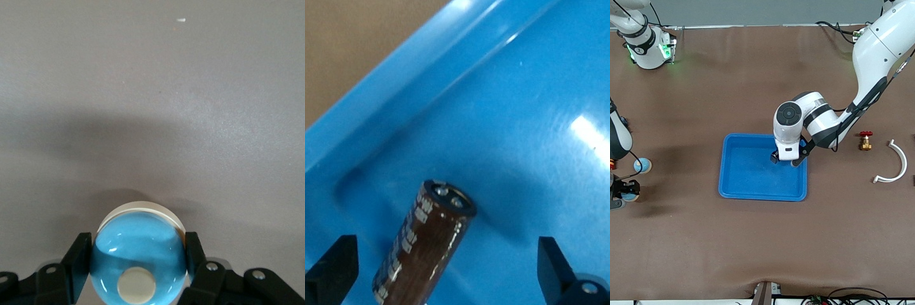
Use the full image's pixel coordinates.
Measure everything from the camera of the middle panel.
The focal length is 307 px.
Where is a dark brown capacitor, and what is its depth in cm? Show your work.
Pixel: (423, 248)
Edge pixels: (397, 235), (447, 263)
Apparent size = √((447 - 397)² + (263 - 235)²) = 57 px
True size ≈ 2.7 cm
Depth = focal length × true size / apparent size = 307 × 2.7 / 57 = 14.5 cm
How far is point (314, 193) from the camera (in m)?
0.149
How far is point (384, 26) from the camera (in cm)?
15.3
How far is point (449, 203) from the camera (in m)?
0.141
